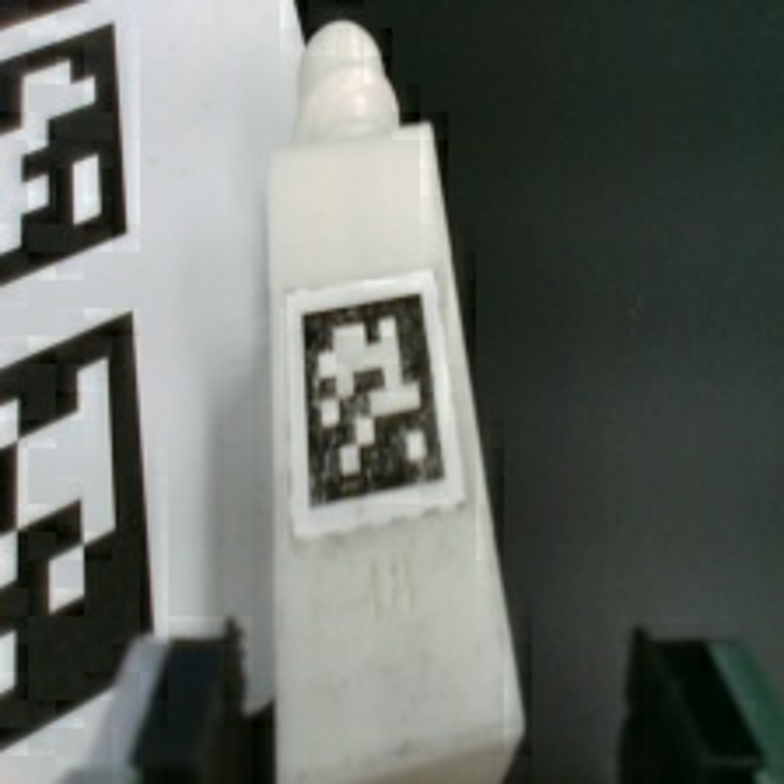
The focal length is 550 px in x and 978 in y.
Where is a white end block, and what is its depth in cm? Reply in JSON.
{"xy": [397, 663], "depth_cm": 7.0}
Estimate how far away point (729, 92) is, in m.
0.15
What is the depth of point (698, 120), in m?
0.15
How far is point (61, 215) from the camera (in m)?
0.14
